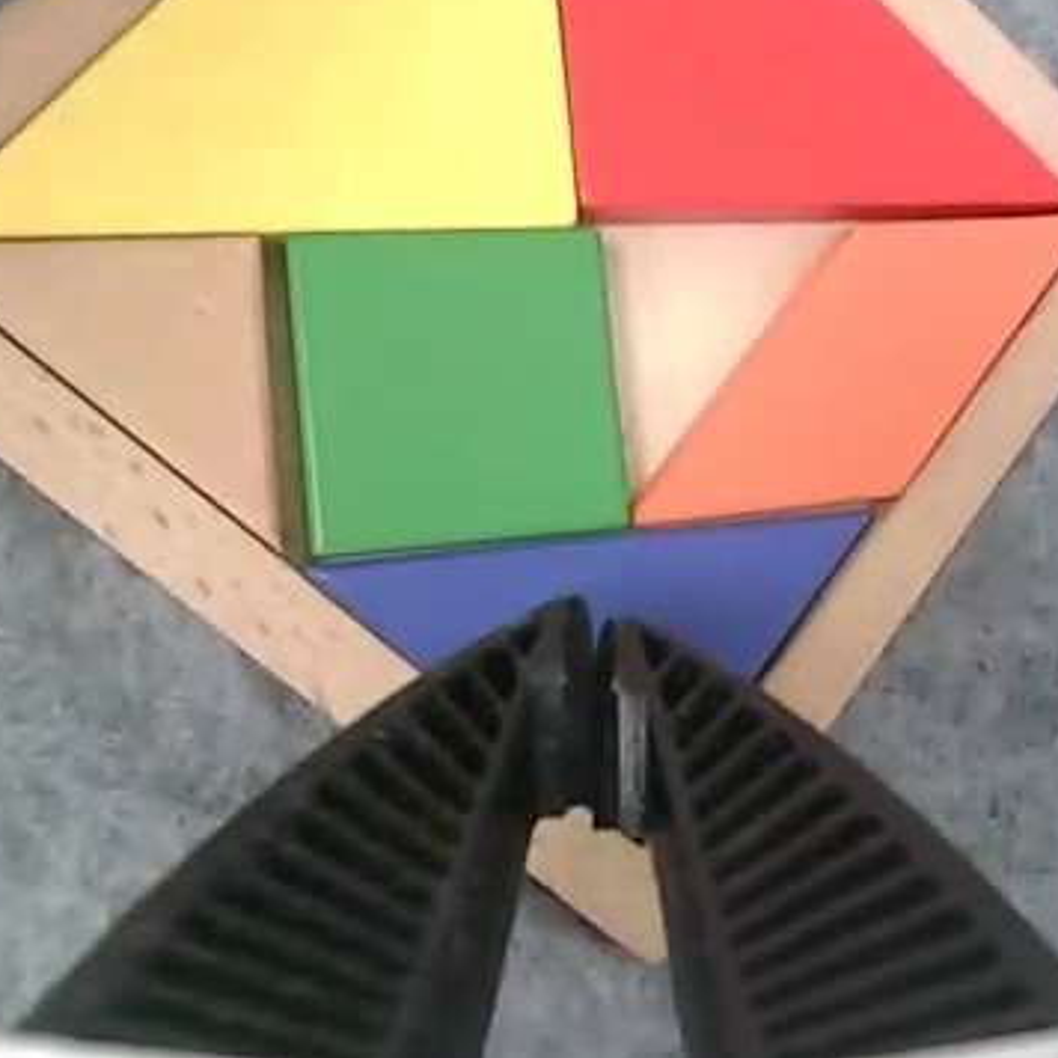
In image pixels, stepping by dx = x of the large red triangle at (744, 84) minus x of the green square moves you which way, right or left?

Right

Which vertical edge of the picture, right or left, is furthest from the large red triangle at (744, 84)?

Left

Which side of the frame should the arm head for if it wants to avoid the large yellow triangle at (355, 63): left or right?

Right

